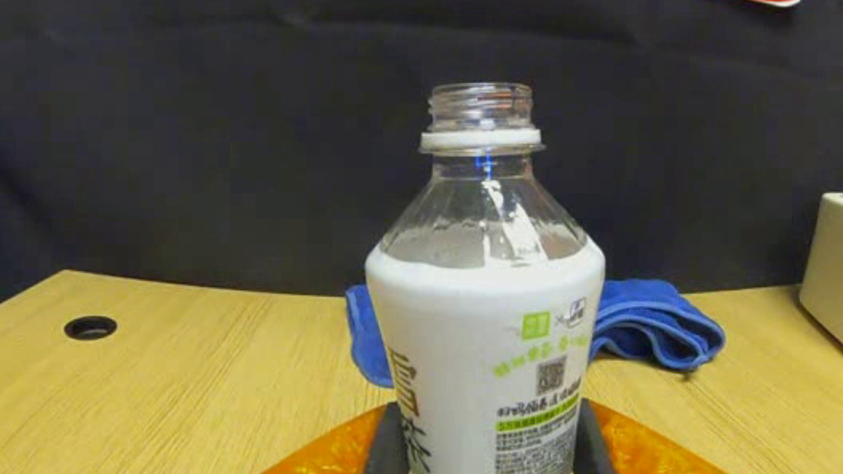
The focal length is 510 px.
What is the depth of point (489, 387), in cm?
9.8
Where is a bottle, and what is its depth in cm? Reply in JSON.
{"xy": [481, 265], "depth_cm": 9.5}
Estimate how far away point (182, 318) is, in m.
0.438
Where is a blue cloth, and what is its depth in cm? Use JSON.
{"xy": [652, 329], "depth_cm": 40.0}
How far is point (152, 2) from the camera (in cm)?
41.3
